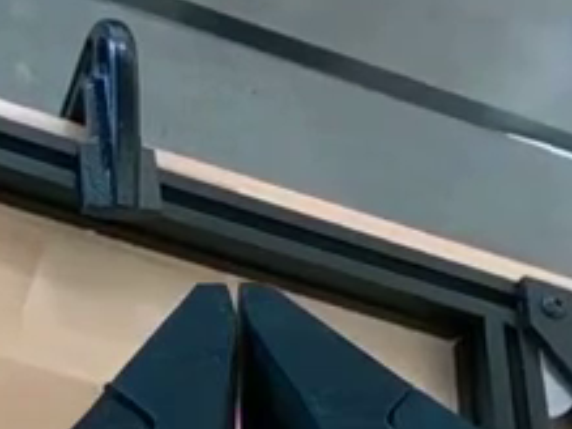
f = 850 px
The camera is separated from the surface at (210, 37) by 1.67 metres.
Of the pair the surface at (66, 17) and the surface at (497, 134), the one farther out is the surface at (497, 134).
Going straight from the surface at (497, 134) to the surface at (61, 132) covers 1.65 metres.
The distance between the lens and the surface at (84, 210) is 0.26 metres.
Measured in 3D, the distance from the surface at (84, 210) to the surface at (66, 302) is 0.03 metres.
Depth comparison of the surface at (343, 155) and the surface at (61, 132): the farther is the surface at (343, 155).
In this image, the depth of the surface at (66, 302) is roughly 0.26 metres.
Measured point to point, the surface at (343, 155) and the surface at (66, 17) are 0.58 metres apart.
